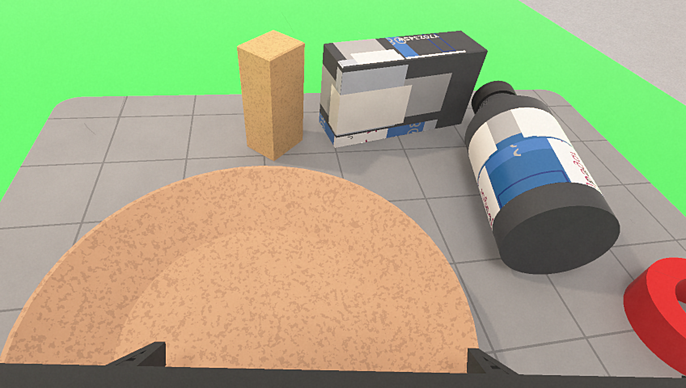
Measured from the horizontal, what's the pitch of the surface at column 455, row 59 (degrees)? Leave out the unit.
90
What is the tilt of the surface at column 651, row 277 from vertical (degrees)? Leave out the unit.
89
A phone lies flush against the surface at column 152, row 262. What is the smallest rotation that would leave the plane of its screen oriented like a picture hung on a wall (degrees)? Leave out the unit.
59
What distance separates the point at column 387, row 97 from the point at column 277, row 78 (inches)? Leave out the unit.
3.0
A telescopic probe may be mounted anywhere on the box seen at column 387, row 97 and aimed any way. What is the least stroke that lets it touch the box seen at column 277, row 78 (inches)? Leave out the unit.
0.7
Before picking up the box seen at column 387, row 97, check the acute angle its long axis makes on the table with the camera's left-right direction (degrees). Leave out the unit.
23
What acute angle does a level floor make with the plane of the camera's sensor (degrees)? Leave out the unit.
45
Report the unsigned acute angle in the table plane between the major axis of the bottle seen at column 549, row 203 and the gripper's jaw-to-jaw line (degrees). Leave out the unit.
90
